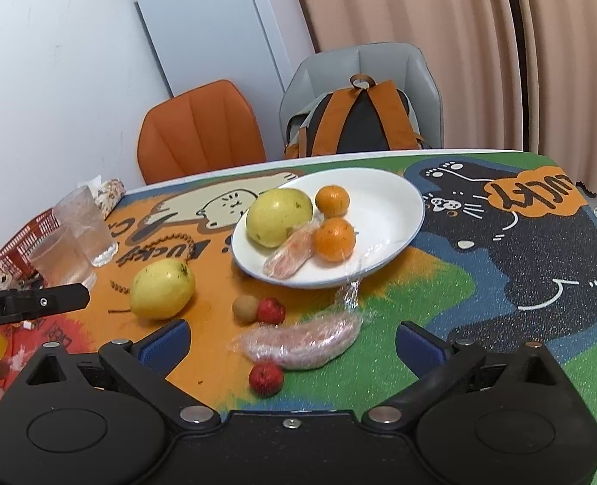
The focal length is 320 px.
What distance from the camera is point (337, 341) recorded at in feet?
0.75

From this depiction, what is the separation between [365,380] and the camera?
0.711ft

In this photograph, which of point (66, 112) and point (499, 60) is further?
point (499, 60)

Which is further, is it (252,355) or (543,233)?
(543,233)

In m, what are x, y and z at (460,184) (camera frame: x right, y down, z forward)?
(0.214, -0.077, 0.381)

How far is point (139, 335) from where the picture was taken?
0.31 m

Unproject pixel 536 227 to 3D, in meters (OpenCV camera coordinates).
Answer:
(0.261, -0.017, 0.280)

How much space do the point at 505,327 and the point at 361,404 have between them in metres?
0.13

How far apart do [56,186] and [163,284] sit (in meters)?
0.81

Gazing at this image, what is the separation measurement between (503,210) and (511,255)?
0.08m

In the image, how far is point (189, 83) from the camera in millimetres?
1130

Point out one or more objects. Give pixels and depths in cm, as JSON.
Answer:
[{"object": "longan", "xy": [245, 309], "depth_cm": 28.5}, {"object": "white plate", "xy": [390, 203], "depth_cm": 34.9}, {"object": "greenish pear", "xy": [280, 216], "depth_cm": 32.8}]

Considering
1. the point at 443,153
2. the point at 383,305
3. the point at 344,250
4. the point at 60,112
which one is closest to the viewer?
the point at 383,305

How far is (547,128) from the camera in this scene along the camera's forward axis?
114.1 centimetres

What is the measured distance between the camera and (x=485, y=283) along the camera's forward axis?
25.0cm

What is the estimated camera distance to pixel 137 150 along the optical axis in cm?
107.3

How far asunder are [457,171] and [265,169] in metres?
0.34

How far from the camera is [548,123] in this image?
44.30 inches
